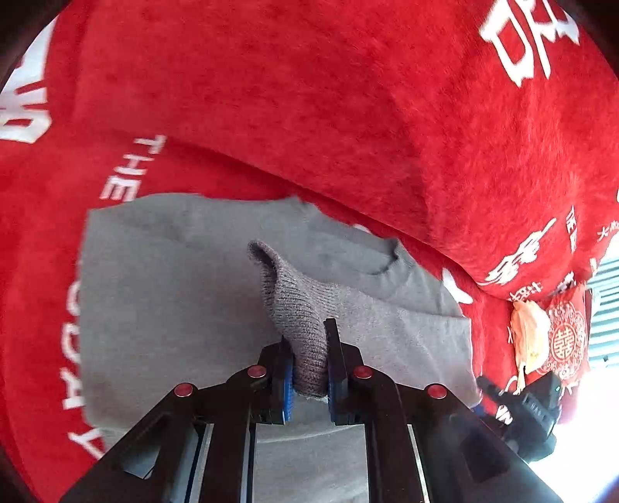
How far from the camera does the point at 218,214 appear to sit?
0.194 metres

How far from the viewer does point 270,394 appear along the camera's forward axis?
0.250ft

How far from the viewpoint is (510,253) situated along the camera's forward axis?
1.011 feet

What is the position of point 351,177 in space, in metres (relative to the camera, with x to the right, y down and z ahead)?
(0.039, -0.081, 0.213)

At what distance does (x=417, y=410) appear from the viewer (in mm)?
64

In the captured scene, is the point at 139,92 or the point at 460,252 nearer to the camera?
the point at 139,92

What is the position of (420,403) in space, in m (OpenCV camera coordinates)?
(0.038, 0.048, 0.066)

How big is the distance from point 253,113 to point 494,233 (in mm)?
320

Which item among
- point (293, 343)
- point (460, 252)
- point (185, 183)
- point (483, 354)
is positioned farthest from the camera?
point (483, 354)

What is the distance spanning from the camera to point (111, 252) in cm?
13.3

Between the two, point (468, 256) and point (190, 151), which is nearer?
point (190, 151)

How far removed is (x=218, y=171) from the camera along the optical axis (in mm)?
222

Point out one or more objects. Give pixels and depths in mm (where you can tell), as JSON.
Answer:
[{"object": "red blanket", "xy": [387, 136], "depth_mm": 159}, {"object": "grey knit sweater", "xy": [163, 294], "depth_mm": 149}, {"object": "small red patterned cushion", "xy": [565, 341]}]

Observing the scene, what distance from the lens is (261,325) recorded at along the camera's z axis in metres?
0.182

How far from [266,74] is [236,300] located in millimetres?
169

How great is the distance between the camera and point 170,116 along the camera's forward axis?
15.4 cm

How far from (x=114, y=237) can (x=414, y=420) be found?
212 millimetres

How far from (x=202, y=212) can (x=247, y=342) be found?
11.4cm
